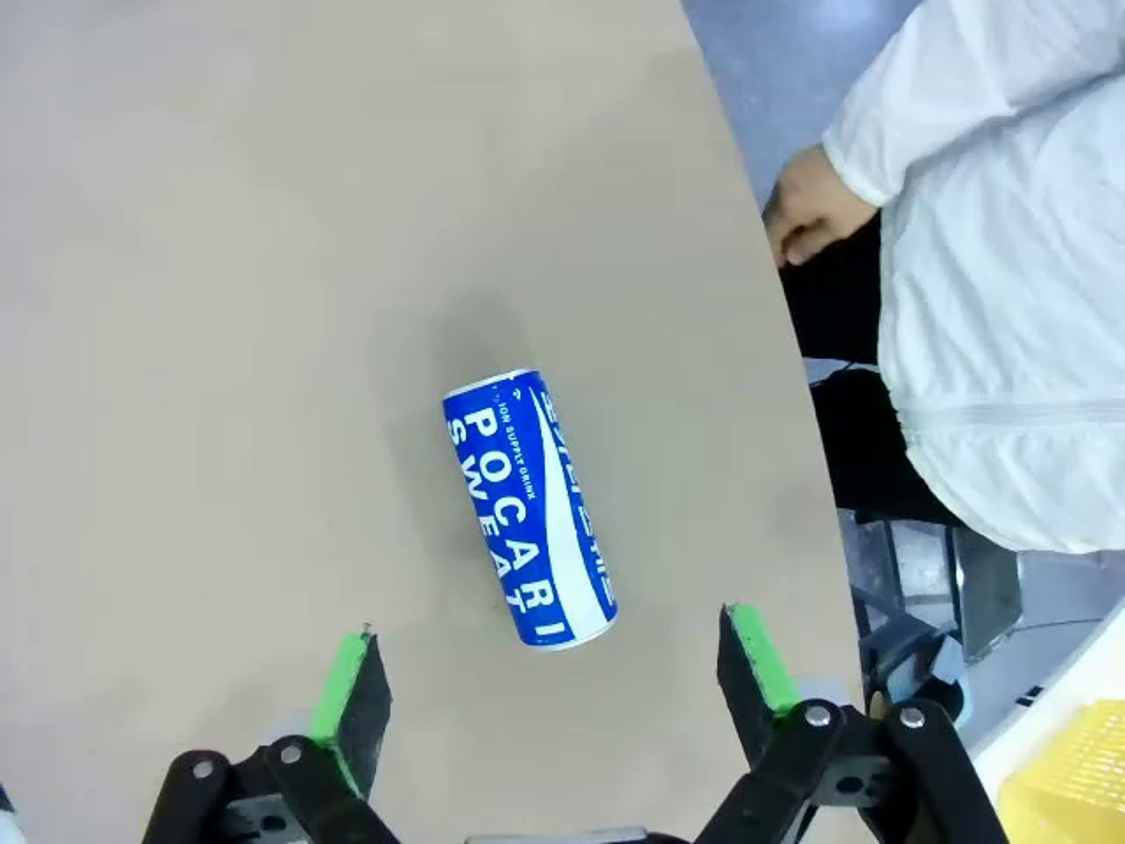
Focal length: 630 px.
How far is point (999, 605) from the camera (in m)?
1.242
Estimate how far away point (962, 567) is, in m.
1.194
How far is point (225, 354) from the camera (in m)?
0.298
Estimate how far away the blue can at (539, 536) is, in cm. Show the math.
True size ≈ 12.9 cm
Opposite edges: (489, 380), (574, 644)
Size in pixels = √((574 - 489)² + (644 - 380)²) = 277 px
Depth = focal length · true size / size in pixels = 630 · 12.9 / 277 = 29.3 cm
